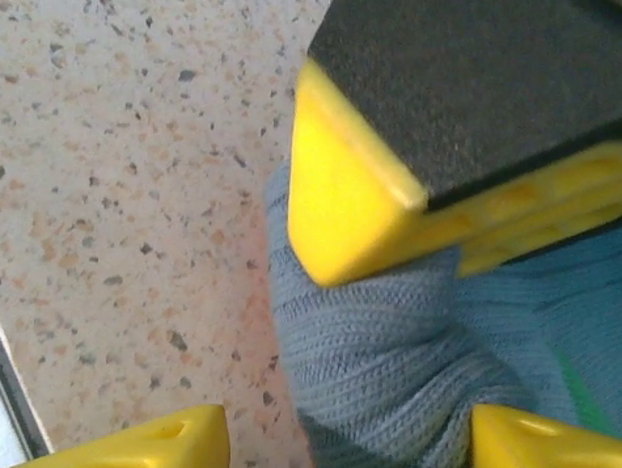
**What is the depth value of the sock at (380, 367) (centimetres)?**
Roughly 9.0 cm.

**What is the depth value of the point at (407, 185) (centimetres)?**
Roughly 6.9 cm.

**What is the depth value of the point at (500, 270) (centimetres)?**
Roughly 14.7 cm.

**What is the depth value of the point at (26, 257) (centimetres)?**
Roughly 11.3 cm.

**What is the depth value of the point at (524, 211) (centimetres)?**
Roughly 7.9 cm.

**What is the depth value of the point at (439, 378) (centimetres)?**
Roughly 9.1 cm.

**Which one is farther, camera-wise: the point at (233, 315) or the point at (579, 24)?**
The point at (233, 315).

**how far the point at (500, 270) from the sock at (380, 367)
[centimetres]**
Roughly 7.3 cm.

